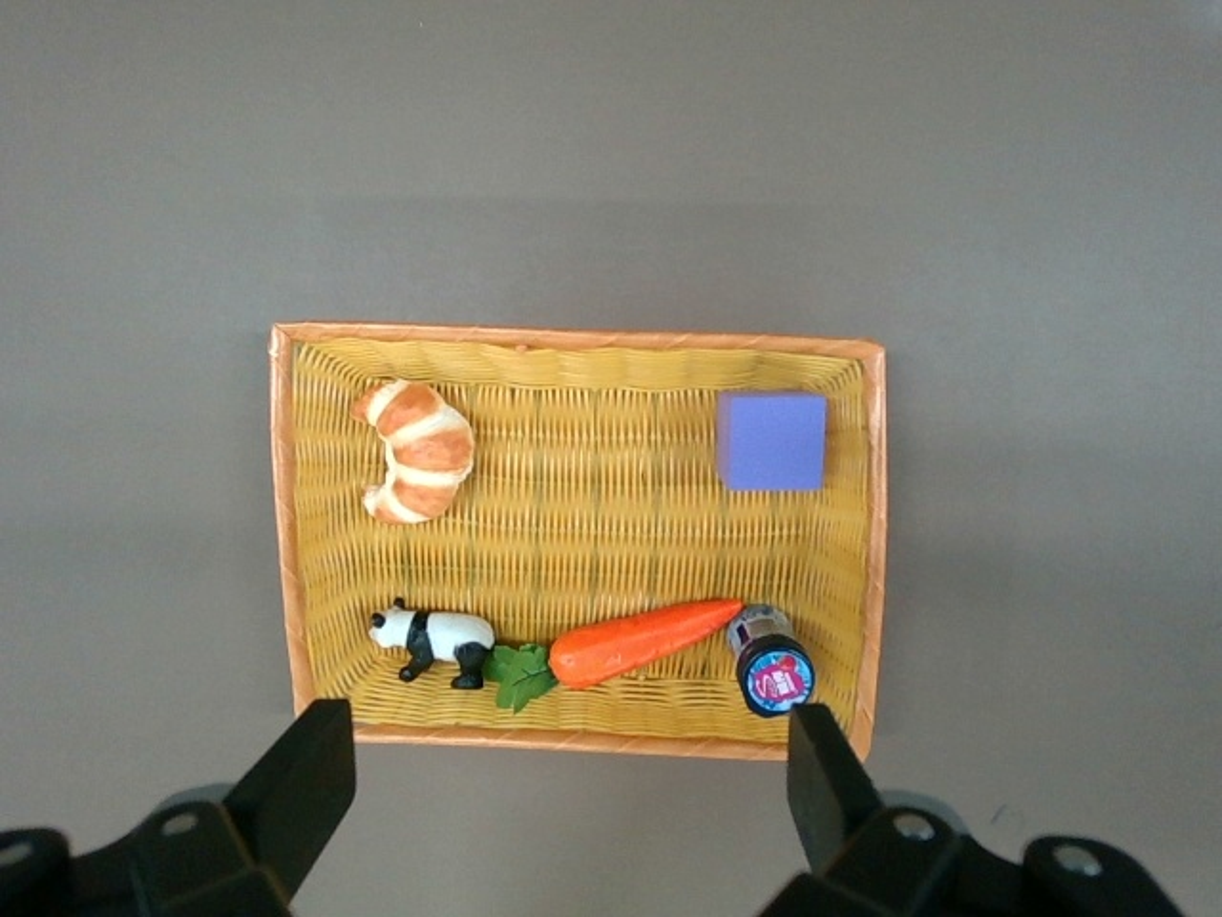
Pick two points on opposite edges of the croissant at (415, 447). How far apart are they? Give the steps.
True size ≈ 9.3 cm
Edge pixels: (407, 383), (424, 519)
Size in pixels = √((424 - 407)² + (519 - 383)²) = 137 px
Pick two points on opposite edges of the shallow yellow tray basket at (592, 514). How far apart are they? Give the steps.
True size ≈ 39.5 cm
Edge pixels: (280, 533), (883, 550)
Size in pixels = √((883 - 280)² + (550 - 533)²) = 603 px
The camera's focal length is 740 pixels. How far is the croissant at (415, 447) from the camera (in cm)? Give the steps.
Distance = focal length · true size / size in pixels = 740 · 9.3 / 137 = 50.2 cm
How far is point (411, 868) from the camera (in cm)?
58.9
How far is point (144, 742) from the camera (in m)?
0.577
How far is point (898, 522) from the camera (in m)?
0.548
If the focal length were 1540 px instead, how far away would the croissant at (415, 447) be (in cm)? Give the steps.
Distance = focal length · true size / size in pixels = 1540 · 9.3 / 137 = 104.5 cm
